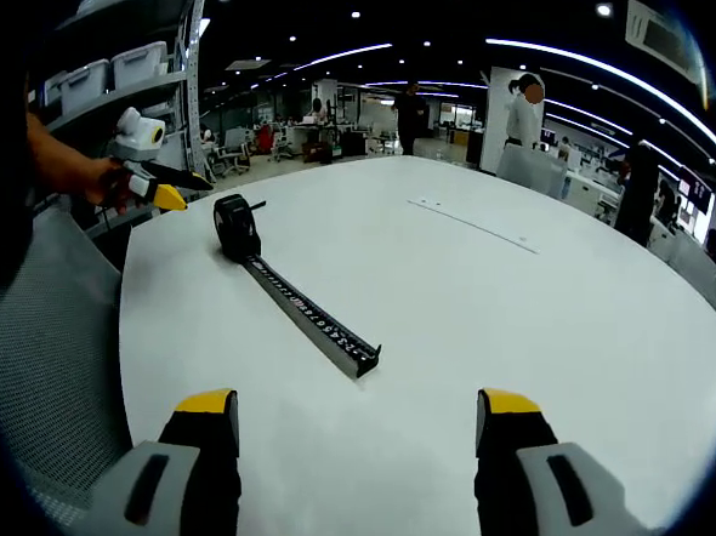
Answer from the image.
I want to know how far the surface at (356,317) is from the camera.
A: 174 millimetres B: 364 millimetres C: 251 millimetres
C: 251 millimetres
I'm trying to tell which is farther from the camera, the surface at (256,435) or the surface at (331,141).
A: the surface at (331,141) B: the surface at (256,435)
A: the surface at (331,141)
What's the distance to the surface at (472,364) from the camera position?
A: 200 millimetres B: 355 millimetres
A: 200 millimetres
Answer this for the image: the surface at (469,329) closer to the camera than the surface at (376,466)?
A: Yes B: No
B: No
The surface at (331,141) from the surface at (469,329), distance?
A: 7555 millimetres B: 2218 millimetres C: 5021 millimetres D: 3337 millimetres
C: 5021 millimetres
Range to the surface at (217,164)?
A: 7695 millimetres B: 1879 millimetres C: 3802 millimetres
C: 3802 millimetres
How much distance lies between the surface at (217,164) and the surface at (356,317), point to point?
A: 4735 millimetres B: 7432 millimetres C: 3016 millimetres
A: 4735 millimetres
Please estimate how far the surface at (256,435) lies from the surface at (376,466).
A: 154 millimetres B: 273 millimetres C: 87 millimetres D: 49 millimetres
C: 87 millimetres
